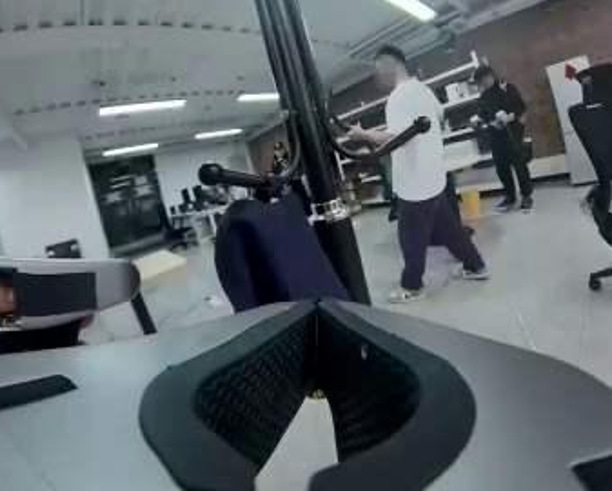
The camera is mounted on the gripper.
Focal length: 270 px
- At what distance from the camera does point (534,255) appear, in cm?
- 168.5 centimetres or so.
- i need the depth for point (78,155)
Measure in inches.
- 155.1 inches.
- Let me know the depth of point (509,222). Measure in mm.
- It's about 2373 millimetres away.
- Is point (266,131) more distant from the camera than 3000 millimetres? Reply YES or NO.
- YES.
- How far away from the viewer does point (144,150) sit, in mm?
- Looks like 4563 millimetres.
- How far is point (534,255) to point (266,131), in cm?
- Close to 505.7 centimetres.
